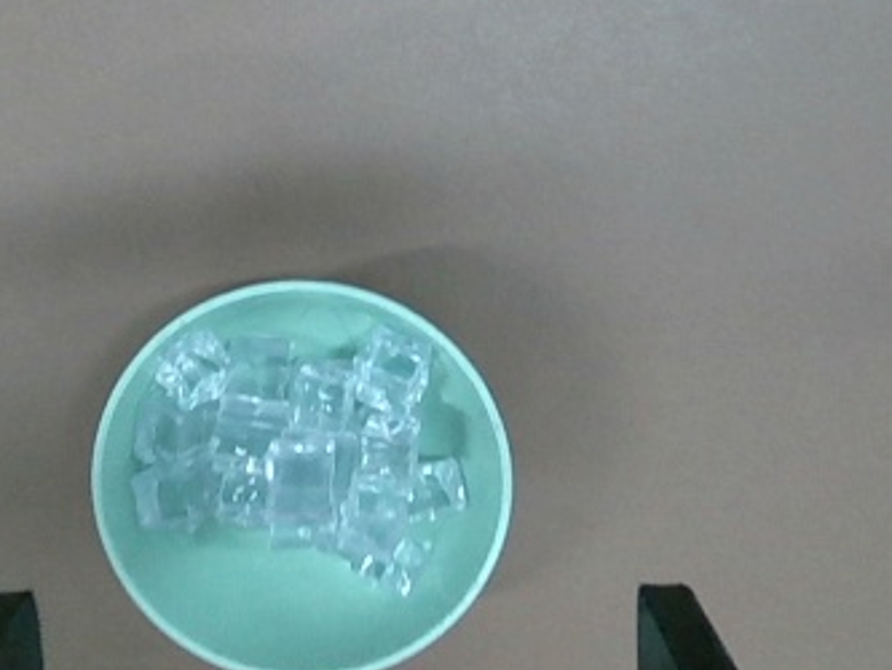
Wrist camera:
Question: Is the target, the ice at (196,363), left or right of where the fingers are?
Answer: Left

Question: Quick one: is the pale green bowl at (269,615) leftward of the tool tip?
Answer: Yes

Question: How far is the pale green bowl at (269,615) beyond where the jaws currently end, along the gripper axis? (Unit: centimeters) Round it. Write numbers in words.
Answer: Nineteen centimetres

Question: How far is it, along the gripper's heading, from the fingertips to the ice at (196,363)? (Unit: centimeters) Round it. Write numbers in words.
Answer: Eighteen centimetres

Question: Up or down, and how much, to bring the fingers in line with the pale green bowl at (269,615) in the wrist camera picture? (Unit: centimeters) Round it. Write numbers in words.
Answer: Down ten centimetres

